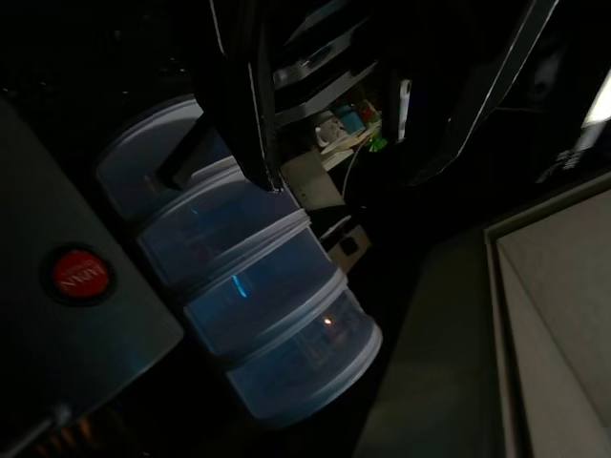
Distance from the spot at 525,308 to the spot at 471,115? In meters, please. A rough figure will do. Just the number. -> 1.34
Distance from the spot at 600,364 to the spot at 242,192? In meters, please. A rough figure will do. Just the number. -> 0.98
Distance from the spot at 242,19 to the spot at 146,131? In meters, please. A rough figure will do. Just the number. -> 0.42
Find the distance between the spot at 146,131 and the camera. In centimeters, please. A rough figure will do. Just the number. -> 43
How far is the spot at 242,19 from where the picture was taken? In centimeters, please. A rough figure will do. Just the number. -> 6
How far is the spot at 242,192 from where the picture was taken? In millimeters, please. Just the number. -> 484
